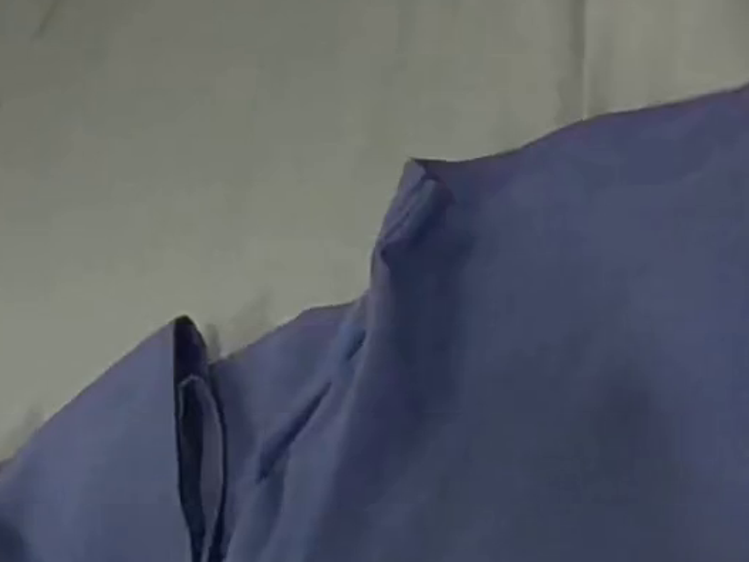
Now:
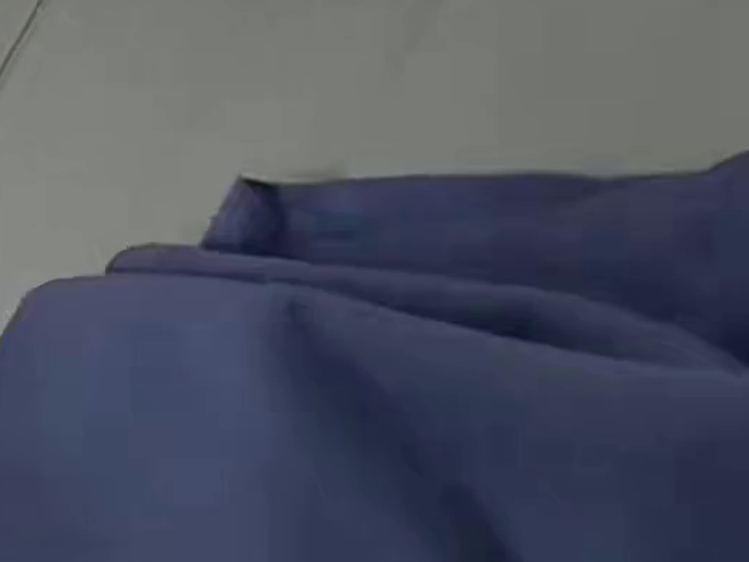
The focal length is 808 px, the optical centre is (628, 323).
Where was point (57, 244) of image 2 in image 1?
out of view
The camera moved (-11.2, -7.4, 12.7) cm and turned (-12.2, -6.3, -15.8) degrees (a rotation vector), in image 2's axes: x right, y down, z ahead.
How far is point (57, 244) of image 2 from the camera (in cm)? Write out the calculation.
Same point in image 1: out of view, so can't triangulate
Depth ≈ 20.7 cm
